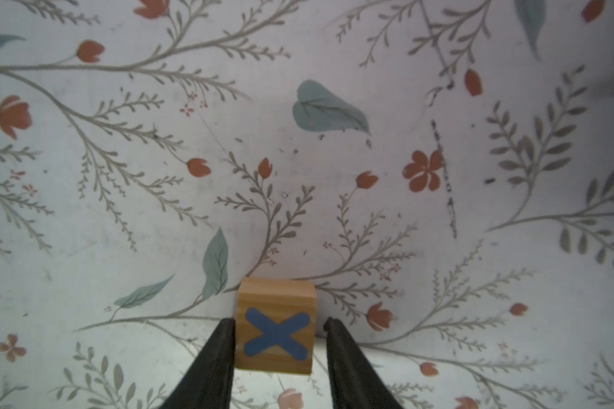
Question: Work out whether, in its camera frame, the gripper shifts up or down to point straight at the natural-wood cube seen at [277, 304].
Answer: up

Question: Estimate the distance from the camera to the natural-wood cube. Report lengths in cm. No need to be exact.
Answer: approx. 9 centimetres

